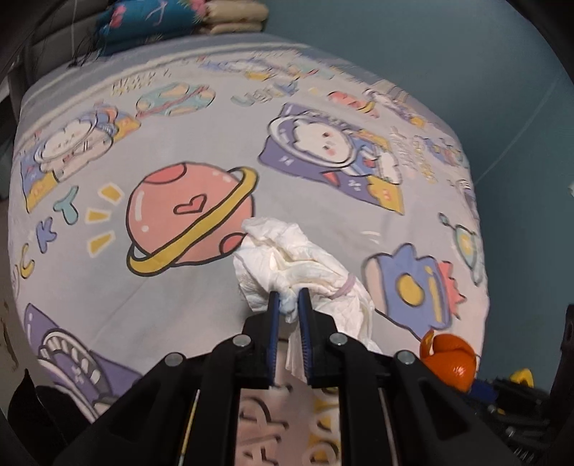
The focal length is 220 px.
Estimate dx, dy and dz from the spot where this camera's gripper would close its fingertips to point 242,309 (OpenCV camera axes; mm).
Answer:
(-39, 23, 55)

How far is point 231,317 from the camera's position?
180 mm

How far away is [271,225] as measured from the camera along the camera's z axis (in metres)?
0.135

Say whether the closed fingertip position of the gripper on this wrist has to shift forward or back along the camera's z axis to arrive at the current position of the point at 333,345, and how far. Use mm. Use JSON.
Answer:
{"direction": "back", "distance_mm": 56}

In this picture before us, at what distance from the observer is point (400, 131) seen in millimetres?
518

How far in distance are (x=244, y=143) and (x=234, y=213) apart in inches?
5.49

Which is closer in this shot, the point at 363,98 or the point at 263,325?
the point at 263,325

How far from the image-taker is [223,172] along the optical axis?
0.267 meters

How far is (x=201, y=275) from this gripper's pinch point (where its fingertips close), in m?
0.099

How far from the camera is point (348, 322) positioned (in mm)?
114

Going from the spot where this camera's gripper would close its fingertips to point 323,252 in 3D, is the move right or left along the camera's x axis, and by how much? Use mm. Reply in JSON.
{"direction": "right", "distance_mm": 22}

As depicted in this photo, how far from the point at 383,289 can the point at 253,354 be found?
21.2cm

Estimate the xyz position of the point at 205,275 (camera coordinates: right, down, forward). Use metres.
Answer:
(-0.075, 0.029, 0.192)

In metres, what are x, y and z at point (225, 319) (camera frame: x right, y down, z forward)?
(-0.053, 0.065, 0.177)

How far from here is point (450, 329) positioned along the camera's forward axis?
0.233 meters

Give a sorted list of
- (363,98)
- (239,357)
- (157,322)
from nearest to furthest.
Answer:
(239,357) → (157,322) → (363,98)

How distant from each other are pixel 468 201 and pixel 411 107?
63.7cm

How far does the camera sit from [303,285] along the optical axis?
0.394 ft

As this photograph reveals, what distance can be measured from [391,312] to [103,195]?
0.376 meters

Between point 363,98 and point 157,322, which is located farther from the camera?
point 363,98

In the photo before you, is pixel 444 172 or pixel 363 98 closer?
pixel 444 172

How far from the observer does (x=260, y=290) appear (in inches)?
4.72

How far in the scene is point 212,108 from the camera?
0.345 m

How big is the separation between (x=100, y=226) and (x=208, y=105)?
0.304m

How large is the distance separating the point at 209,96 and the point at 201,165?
237 mm

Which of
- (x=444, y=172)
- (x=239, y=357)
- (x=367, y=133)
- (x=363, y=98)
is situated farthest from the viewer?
(x=363, y=98)

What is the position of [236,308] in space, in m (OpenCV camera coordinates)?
(-0.045, 0.057, 0.185)
